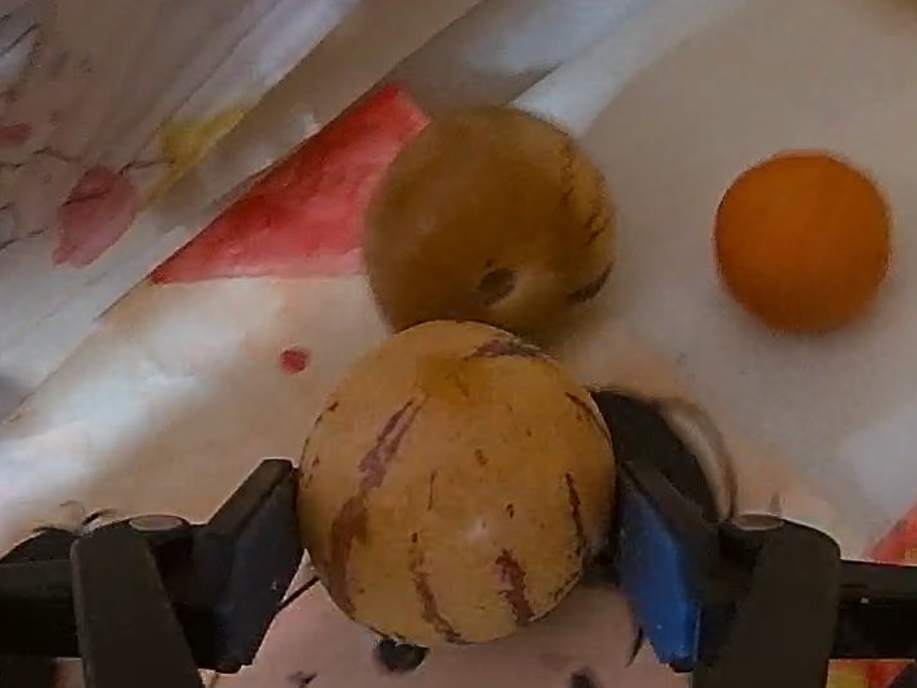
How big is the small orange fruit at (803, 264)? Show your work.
Physical size ~ 3.2 cm
Edges: (803, 151), (803, 334)
Size in the image = 334 - 151 = 183 px
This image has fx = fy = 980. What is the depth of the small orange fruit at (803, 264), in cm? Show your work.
Depth = focal length * physical size / size in the image = 980 * 3.2 / 183 = 17.1 cm
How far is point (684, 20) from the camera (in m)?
0.24
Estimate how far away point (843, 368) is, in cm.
16.6
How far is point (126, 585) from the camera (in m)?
0.08
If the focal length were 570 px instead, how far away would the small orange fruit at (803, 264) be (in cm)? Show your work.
Depth = focal length * physical size / size in the image = 570 * 3.2 / 183 = 10.0 cm
